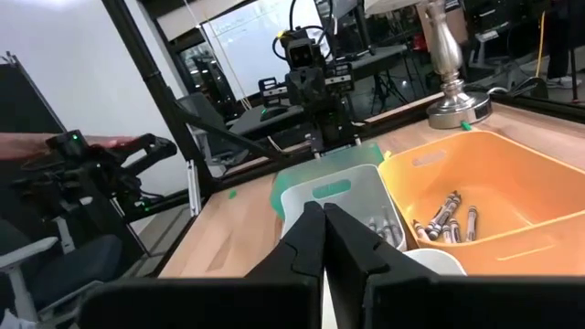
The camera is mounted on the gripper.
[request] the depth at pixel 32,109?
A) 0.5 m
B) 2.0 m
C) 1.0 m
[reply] B) 2.0 m
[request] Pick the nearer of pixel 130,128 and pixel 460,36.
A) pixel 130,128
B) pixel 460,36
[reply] B) pixel 460,36
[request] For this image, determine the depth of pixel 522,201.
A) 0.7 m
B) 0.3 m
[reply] B) 0.3 m
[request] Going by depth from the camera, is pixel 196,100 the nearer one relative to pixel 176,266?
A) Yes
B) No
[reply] B) No
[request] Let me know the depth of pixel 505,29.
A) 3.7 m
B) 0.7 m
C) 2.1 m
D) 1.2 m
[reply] C) 2.1 m
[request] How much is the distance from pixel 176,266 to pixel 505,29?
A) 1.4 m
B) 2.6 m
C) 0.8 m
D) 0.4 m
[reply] B) 2.6 m
